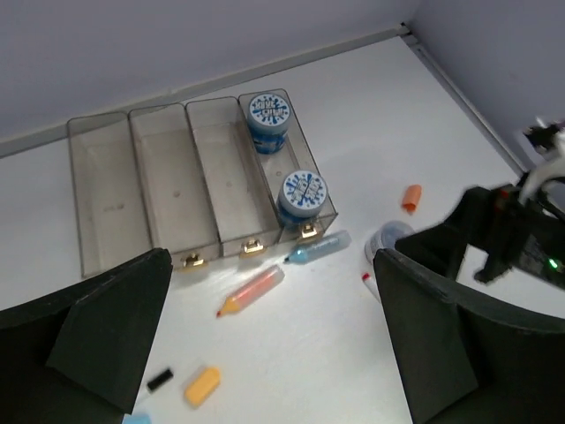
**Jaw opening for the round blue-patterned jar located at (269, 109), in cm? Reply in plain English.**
The span of the round blue-patterned jar located at (269, 109) from edge to edge is 6.0 centimetres.

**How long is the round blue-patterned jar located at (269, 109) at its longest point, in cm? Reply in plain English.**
The longest side of the round blue-patterned jar located at (269, 109) is approximately 8.9 centimetres.

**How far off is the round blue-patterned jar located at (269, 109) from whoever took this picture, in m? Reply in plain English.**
The round blue-patterned jar located at (269, 109) is at a depth of 0.503 metres.

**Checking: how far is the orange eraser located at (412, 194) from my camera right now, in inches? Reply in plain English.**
From where the picture was taken, the orange eraser located at (412, 194) is about 21.5 inches away.

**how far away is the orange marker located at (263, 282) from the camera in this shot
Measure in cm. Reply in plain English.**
Measured from the camera, the orange marker located at (263, 282) is 46.2 centimetres away.

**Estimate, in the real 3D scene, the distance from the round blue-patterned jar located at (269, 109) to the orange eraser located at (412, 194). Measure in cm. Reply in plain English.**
Taking depth into account, the round blue-patterned jar located at (269, 109) and the orange eraser located at (412, 194) are 25.9 centimetres apart.

